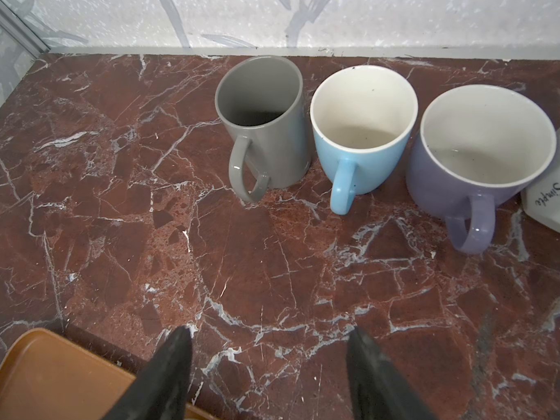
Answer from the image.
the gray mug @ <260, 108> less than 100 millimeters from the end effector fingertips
no
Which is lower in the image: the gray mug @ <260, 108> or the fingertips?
the fingertips
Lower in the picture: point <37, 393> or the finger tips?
point <37, 393>
